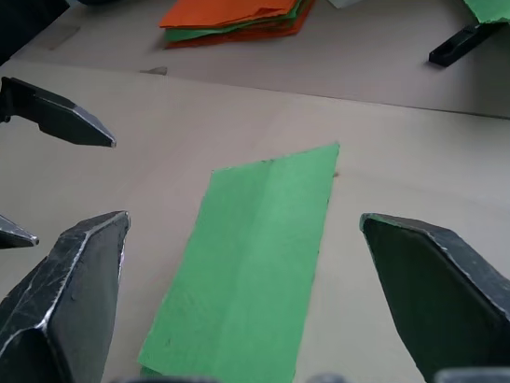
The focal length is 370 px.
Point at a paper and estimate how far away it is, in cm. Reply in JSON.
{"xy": [228, 323], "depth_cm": 16.7}
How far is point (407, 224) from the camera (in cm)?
8.3
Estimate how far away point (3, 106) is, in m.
0.204
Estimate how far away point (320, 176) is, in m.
0.201
